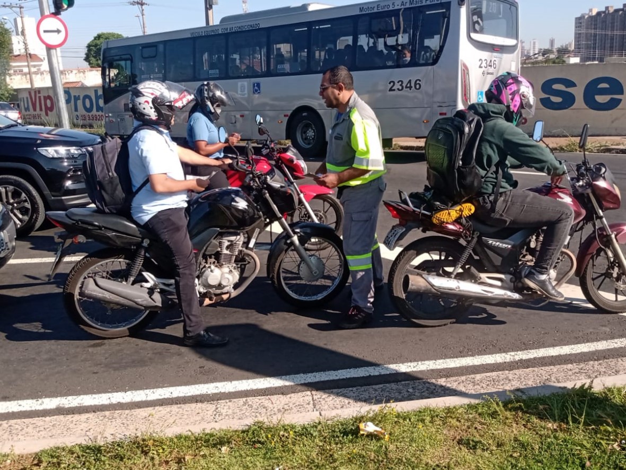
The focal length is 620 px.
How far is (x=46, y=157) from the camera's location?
773 centimetres

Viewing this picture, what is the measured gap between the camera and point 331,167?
462cm

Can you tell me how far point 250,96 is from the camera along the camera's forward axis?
17.1m

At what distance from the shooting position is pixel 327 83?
4.44m

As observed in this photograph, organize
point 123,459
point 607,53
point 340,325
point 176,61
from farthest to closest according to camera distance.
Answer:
point 607,53, point 176,61, point 340,325, point 123,459

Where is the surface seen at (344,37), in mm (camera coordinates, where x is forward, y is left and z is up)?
(15047, -771, 4784)

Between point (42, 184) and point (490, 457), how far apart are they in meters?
6.58

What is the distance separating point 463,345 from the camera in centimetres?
441

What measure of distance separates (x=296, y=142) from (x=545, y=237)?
41.1ft

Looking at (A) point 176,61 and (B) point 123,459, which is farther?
(A) point 176,61

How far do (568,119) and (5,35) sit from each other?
5248 centimetres

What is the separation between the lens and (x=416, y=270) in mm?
4516

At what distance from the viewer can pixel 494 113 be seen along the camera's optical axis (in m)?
4.21

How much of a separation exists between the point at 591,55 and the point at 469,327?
84.5 m

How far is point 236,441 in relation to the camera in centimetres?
307

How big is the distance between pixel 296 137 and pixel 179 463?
46.3 ft

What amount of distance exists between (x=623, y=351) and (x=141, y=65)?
17977mm

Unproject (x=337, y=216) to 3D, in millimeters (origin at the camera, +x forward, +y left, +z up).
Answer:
(7328, -288, 222)

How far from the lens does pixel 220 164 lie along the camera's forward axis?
4797 mm

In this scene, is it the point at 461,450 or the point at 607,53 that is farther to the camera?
the point at 607,53

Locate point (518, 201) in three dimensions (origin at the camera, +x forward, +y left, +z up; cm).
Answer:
(432, -143, 23)

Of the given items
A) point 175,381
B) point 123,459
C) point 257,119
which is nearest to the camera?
point 123,459

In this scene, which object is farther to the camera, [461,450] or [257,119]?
[257,119]
